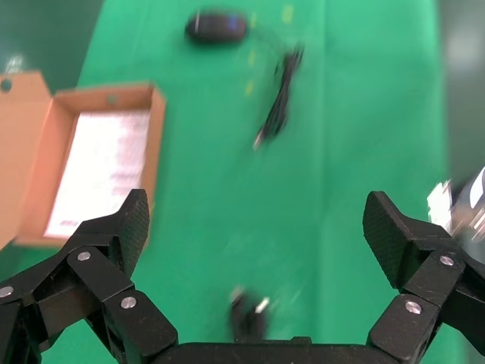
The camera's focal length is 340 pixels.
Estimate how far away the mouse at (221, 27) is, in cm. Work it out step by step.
Real size ≈ 9.8 cm
Opposite edges: (186, 27), (246, 27)
Size in the image = 246 − 186 = 60 px
Depth = focal length × real size ÷ size in the image = 340 × 9.8 ÷ 60 = 55.5 cm
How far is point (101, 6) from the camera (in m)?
0.655
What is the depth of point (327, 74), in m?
0.503
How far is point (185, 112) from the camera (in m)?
0.527
